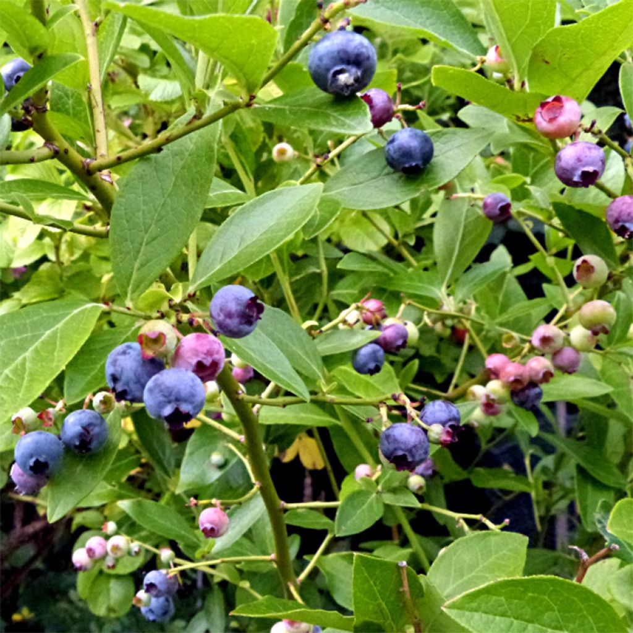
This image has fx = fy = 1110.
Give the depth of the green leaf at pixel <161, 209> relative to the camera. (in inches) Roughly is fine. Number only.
10
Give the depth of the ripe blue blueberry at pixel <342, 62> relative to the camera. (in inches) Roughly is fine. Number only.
10
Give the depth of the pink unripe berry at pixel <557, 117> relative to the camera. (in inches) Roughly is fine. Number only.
12
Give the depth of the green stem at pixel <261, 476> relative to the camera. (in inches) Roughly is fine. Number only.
12
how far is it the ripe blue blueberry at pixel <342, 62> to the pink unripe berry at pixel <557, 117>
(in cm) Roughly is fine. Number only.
7
